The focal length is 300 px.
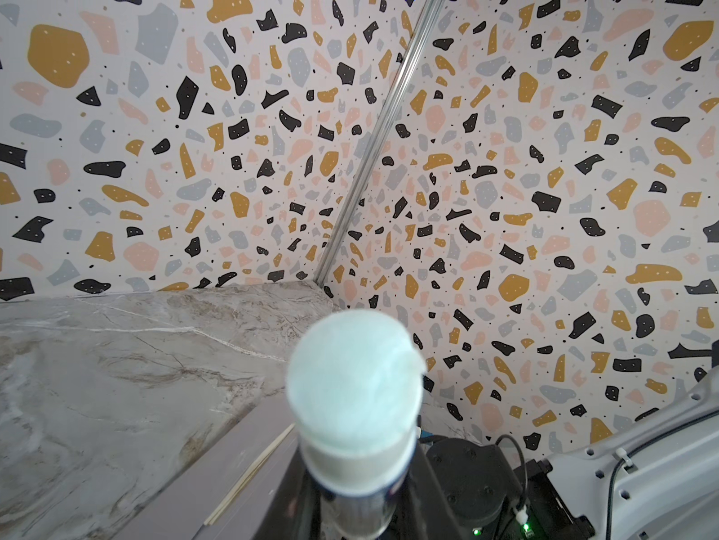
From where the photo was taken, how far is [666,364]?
0.547m

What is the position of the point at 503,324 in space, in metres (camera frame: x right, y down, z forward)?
(0.340, 0.122, 0.701)

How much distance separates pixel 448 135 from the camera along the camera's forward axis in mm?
770

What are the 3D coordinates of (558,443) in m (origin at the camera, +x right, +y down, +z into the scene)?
(0.432, 0.352, 0.634)

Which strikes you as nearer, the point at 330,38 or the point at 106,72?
the point at 106,72

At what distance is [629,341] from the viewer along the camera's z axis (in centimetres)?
57.7

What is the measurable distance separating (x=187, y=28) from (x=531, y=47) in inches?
26.31

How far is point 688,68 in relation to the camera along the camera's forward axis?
0.546m

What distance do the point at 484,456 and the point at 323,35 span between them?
70.8cm

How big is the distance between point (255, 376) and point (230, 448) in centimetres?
13.4

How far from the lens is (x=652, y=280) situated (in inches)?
22.20

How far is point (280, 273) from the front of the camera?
869mm

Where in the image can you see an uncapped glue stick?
(353,397)

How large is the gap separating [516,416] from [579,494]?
0.513 meters

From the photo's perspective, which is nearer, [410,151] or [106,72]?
[106,72]

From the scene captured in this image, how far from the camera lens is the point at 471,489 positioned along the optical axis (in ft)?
0.654

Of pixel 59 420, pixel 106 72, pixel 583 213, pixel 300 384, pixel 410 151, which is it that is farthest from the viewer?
pixel 410 151

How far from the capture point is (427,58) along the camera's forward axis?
0.785 m

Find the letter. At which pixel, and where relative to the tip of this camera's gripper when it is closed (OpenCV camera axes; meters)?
[255,469], offset (-0.140, 0.196, 0.305)
